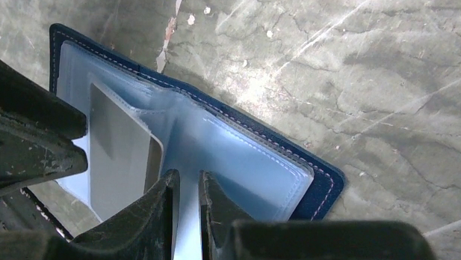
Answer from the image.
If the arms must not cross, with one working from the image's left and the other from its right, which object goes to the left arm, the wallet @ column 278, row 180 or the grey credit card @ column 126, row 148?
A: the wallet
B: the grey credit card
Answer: B
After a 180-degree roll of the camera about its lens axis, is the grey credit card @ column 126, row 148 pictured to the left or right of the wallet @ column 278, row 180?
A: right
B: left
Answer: A
